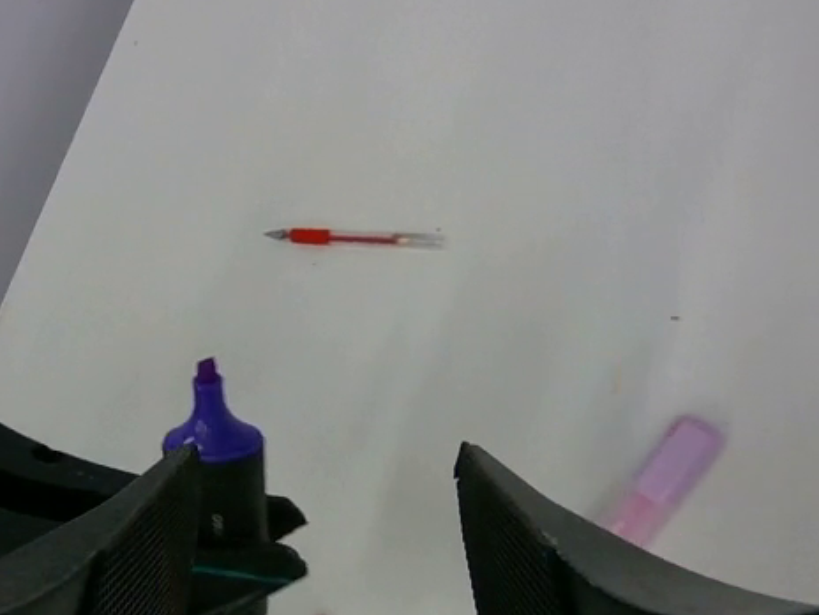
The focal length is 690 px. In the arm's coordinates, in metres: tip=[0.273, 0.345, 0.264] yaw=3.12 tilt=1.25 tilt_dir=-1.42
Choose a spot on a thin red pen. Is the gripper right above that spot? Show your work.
Thin red pen: at (293, 234)
Where the gripper would land: (546, 549)
Gap right in the picture ≈ -0.149 m
Gap up in the picture ≈ 0.222 m
Picture right, in the arm's axes = (cos(yaw), sin(yaw)) = (cos(3.12), sin(3.12)) = (-1.000, 0.022)
Picture up, in the arm's axes = (-sin(yaw), cos(yaw)) = (-0.022, -1.000)
Move = gap right * picture right + gap up * picture up = -0.149 * (-1.000, 0.022) + 0.222 * (-0.022, -1.000) = (0.144, -0.225) m
Goal = tip + move = (0.273, 0.345) + (0.144, -0.225) = (0.417, 0.120) m
Distance to move = sqrt(0.144^2 + (-0.225)^2) = 0.267 m
Lined up (within 0.02 m)? 0.267 >= 0.02, so no
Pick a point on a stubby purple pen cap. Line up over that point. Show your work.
Stubby purple pen cap: at (689, 446)
Where the gripper would land: (546, 549)
Gap right in the picture ≈ 0.075 m
Gap up in the picture ≈ 0.043 m
Picture right, in the arm's axes = (cos(yaw), sin(yaw)) = (cos(3.12), sin(3.12)) = (-1.000, 0.022)
Picture up, in the arm's axes = (-sin(yaw), cos(yaw)) = (-0.022, -1.000)
Move = gap right * picture right + gap up * picture up = 0.075 * (-1.000, 0.022) + 0.043 * (-0.022, -1.000) = (-0.076, -0.041) m
Goal = tip + move = (0.273, 0.345) + (-0.076, -0.041) = (0.197, 0.304) m
Distance to move = sqrt((-0.076)^2 + (-0.041)^2) = 0.086 m
Lined up already (within 0.02 m)? 0.086 >= 0.02, so no
